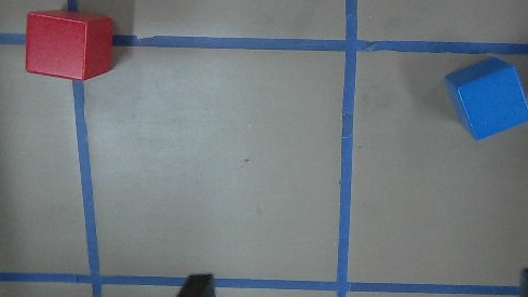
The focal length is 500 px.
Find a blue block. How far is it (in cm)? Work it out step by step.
Location: (487, 93)
Edges: (476, 65), (501, 131)
Size in the image = √((501 − 476)² + (131 − 65)²) = 71 px
True size ≈ 6.1 cm
Depth = focal length × true size / size in the image = 500 × 6.1 / 71 = 43.0 cm
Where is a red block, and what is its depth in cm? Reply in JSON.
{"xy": [69, 44], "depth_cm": 39.8}
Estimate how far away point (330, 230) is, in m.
0.48
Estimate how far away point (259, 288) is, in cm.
50.0
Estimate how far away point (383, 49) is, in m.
0.45
